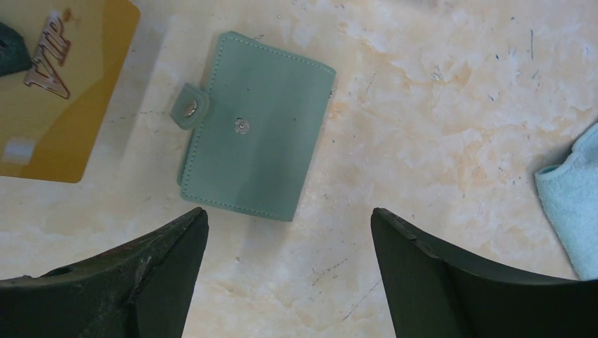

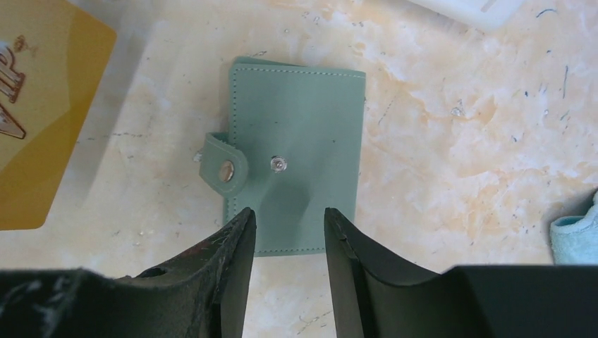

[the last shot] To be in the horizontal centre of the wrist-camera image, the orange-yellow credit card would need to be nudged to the right.
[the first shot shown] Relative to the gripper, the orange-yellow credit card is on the left.
